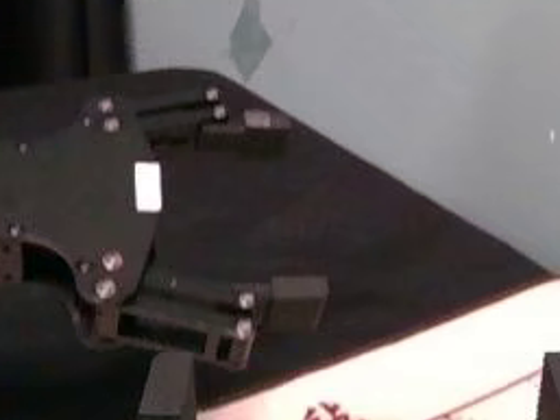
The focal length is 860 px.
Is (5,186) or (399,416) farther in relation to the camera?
(399,416)

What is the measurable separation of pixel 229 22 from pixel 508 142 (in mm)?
325

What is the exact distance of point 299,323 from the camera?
277mm

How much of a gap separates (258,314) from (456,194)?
1.001ft

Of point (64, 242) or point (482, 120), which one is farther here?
point (482, 120)

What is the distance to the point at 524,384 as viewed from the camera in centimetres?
40.1

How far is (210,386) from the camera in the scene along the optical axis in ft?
1.305

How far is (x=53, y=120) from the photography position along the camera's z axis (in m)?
0.643

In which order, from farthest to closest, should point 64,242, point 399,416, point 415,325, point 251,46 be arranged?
point 251,46 → point 415,325 → point 399,416 → point 64,242

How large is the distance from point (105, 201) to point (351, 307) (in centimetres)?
20.9

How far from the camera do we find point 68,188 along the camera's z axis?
27.6cm

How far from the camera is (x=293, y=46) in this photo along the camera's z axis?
2.190 feet

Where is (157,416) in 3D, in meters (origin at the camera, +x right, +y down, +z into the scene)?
(-0.020, 0.035, 0.151)

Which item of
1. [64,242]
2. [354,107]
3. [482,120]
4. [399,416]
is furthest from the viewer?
[354,107]

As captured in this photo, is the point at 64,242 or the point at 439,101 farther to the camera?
the point at 439,101

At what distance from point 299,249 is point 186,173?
0.397ft

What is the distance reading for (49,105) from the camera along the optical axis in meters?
0.666

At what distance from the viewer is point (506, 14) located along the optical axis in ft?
1.577

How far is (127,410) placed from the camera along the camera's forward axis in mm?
384

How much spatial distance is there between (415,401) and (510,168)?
174 millimetres

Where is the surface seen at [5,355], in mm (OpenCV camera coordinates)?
(-126, 66, 413)

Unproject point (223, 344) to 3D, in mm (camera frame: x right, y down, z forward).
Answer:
(-17, 40, 269)

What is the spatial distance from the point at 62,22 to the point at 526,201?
54.4cm
